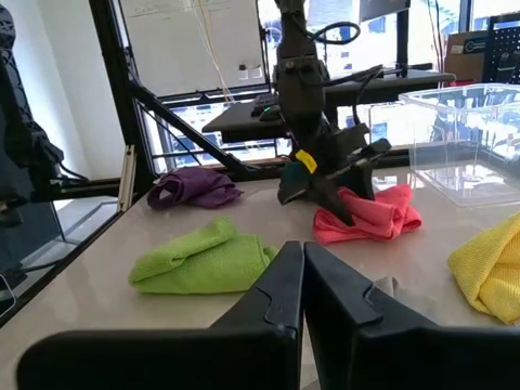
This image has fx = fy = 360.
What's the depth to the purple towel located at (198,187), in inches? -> 25.6 in
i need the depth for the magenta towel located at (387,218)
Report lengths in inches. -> 17.4 in
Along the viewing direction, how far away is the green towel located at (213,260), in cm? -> 39.2 cm
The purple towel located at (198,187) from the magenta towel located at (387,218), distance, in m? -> 0.349 m
